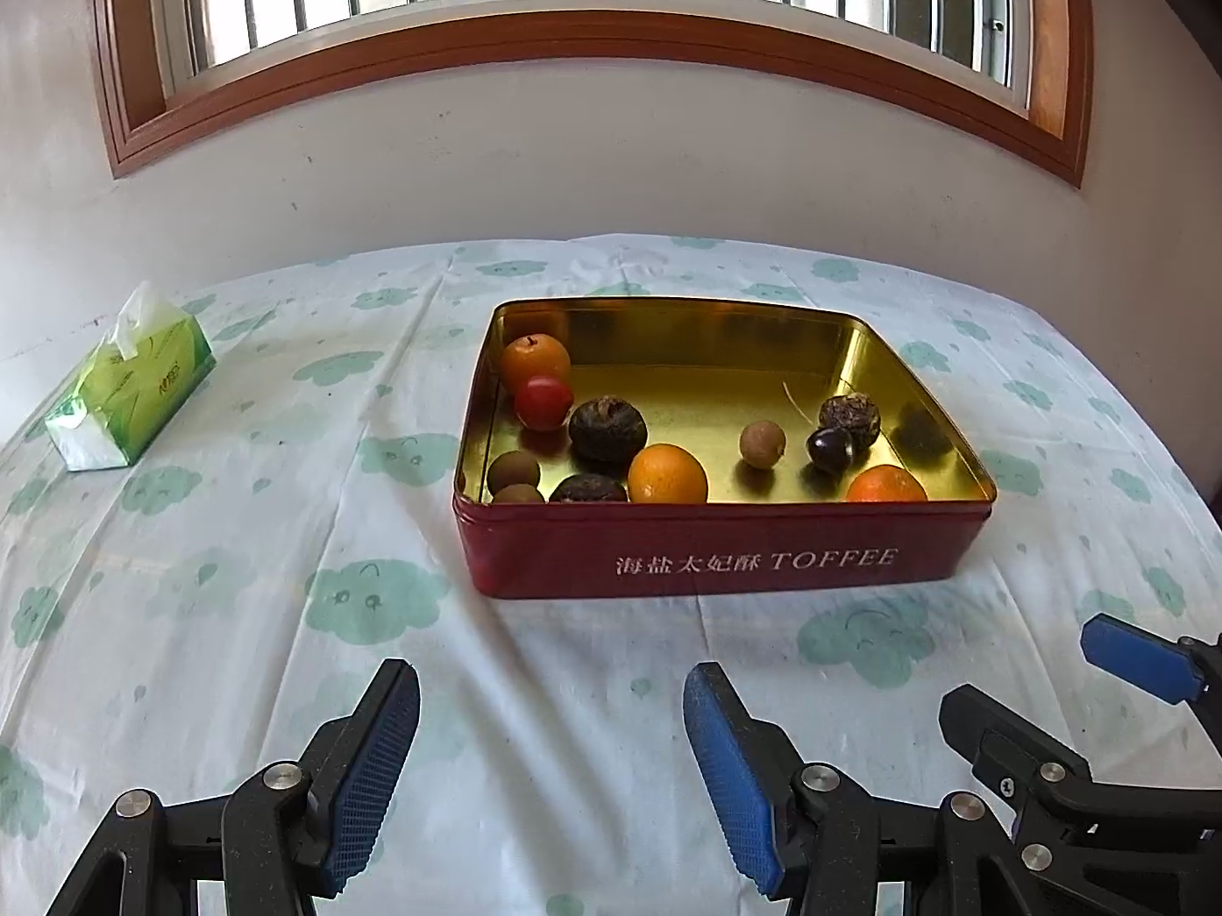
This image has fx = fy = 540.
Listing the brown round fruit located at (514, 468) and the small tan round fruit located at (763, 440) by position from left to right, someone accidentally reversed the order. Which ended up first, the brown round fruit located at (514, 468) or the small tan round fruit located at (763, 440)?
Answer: the small tan round fruit
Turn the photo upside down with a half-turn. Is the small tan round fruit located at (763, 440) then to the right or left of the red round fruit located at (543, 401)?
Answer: left
